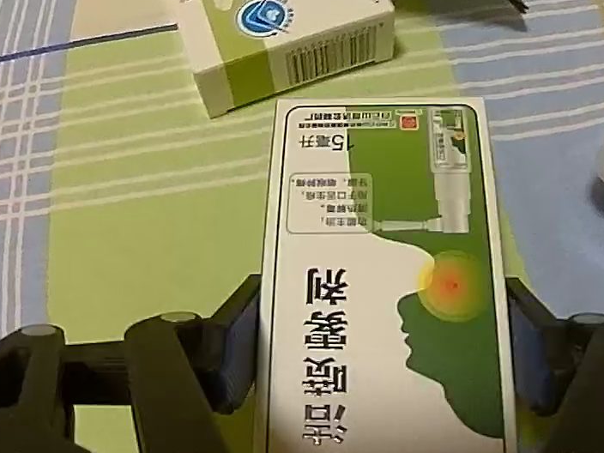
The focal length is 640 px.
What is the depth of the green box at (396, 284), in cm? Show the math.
Physical size: about 5.3 cm
Edge pixels: (262, 286), (505, 284)
Size in pixels = sqrt((505 - 262)^2 + (286 - 284)^2) = 243 px
Distance from the camera = focal length * physical size / size in pixels = 640 * 5.3 / 243 = 14.0 cm
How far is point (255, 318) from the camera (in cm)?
12.8
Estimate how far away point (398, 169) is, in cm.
15.1
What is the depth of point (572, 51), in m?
0.237
